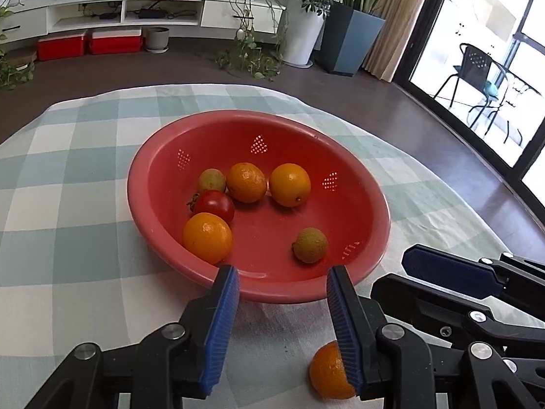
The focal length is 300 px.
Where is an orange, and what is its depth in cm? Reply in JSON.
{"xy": [206, 234], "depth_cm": 19.6}
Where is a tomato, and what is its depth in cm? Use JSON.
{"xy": [216, 203], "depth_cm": 22.8}
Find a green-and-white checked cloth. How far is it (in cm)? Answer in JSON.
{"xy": [34, 262], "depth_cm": 16.4}
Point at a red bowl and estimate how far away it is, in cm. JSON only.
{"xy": [346, 205], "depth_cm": 25.8}
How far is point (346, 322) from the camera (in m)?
0.085
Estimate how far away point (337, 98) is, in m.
1.809
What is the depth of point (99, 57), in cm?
148.2
